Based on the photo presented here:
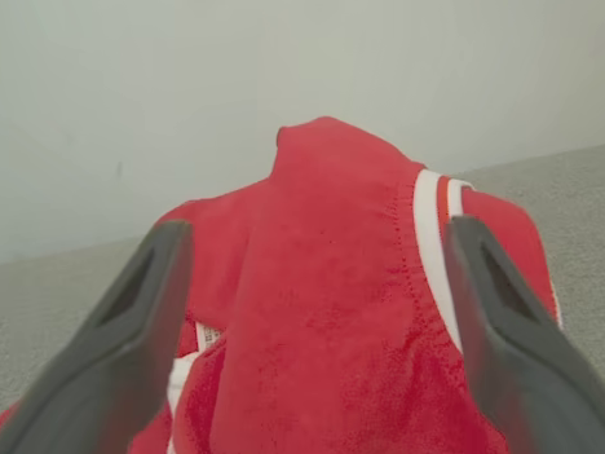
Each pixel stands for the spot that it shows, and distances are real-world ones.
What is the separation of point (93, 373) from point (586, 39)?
0.589m

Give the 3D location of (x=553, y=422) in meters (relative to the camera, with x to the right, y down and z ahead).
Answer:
(0.029, 0.023, 0.072)

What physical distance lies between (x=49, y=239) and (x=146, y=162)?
12.7cm

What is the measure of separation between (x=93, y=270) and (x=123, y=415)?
1.162 feet

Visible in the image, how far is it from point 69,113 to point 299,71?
0.211 meters

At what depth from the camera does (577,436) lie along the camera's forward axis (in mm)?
69

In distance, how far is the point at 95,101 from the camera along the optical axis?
1.894 ft

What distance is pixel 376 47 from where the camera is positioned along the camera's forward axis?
0.562 metres

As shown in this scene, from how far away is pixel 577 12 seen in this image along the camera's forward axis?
0.549m

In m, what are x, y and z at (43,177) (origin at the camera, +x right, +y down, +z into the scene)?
(-0.241, -0.046, 0.605)

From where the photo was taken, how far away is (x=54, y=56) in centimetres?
56.0

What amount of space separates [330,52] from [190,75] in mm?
126

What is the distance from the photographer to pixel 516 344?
8.3 cm

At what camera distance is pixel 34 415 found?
7.3 cm

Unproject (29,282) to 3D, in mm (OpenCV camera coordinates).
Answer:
(-175, 36, 418)

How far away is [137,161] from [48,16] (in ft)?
0.470

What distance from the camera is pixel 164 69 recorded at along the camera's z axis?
567 millimetres

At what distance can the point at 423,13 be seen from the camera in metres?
0.550
